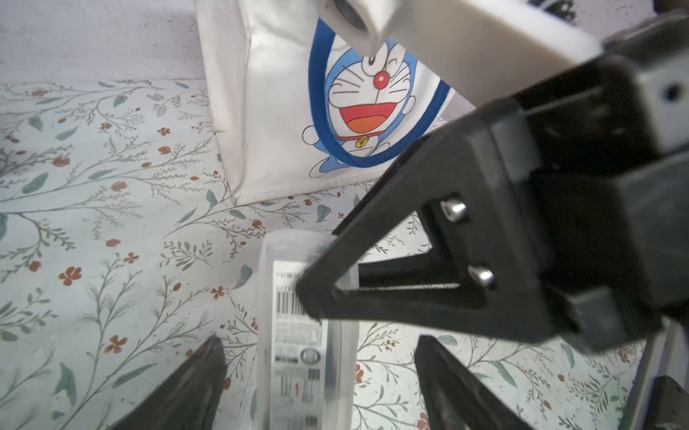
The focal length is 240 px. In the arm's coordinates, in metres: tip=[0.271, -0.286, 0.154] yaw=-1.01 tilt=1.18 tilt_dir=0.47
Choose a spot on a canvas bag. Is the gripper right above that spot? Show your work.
Canvas bag: at (275, 111)
Going straight down, the gripper lands at: (321, 356)
Gap right in the picture ~ -0.046 m
Gap up in the picture ~ 0.197 m
Picture right, in the arm's axes = (cos(yaw), sin(yaw)) = (cos(-1.01), sin(-1.01)) = (0.532, -0.847)
Picture up, in the arm's axes = (-sin(yaw), cos(yaw)) = (0.847, 0.532)
Move = gap right * picture right + gap up * picture up = -0.046 * (0.532, -0.847) + 0.197 * (0.847, 0.532) = (0.142, 0.144) m
Target = tip + move = (0.271, -0.286) + (0.142, 0.144) = (0.413, -0.142) m
Length of the move = sqrt(0.142**2 + 0.144**2) = 0.202 m
Lined up (within 0.02 m)? 0.202 >= 0.02, so no
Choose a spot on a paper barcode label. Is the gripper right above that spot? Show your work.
Paper barcode label: at (295, 335)
Going straight down, the gripper lands at: (321, 356)
Gap right in the picture ~ -0.012 m
Gap up in the picture ~ 0.007 m
Picture right, in the arm's axes = (cos(yaw), sin(yaw)) = (cos(-1.01), sin(-1.01)) = (0.532, -0.847)
Picture up, in the arm's axes = (-sin(yaw), cos(yaw)) = (0.847, 0.532)
Move = gap right * picture right + gap up * picture up = -0.012 * (0.532, -0.847) + 0.007 * (0.847, 0.532) = (0.000, 0.014) m
Target = tip + move = (0.271, -0.286) + (0.000, 0.014) = (0.271, -0.272) m
Length of the move = sqrt(0.000**2 + 0.014**2) = 0.014 m
Lined up (within 0.02 m)? 0.014 < 0.02, so yes
